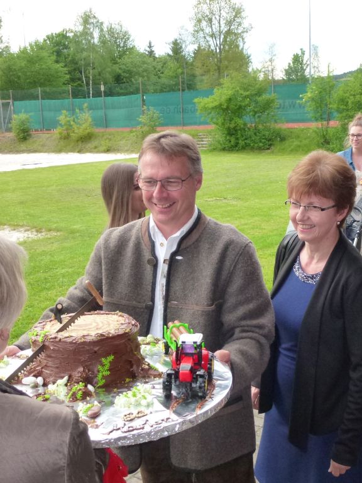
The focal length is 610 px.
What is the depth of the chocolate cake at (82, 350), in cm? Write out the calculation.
Edge pixels: (26, 366), (138, 376)
Physical size ~ 23.8 cm
Apparent size = sqrt((138 - 26)**2 + (376 - 366)**2) = 112 px
Distance from the camera = focal length * physical size / apparent size = 610 * 23.8 / 112 = 129.6 cm
